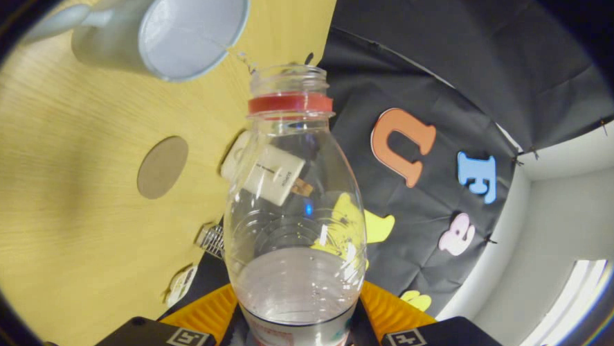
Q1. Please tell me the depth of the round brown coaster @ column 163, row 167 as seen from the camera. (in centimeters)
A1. I'd estimate 33.0 centimeters.

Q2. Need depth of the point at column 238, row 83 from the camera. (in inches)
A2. That's 17.0 inches.

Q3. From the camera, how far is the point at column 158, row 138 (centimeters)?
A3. I'd say 28.7 centimeters.

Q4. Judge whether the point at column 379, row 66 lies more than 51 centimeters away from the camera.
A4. Yes

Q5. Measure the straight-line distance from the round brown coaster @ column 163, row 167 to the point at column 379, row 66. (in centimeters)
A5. approx 105.6 centimeters

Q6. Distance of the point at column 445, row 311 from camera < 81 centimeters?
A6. No

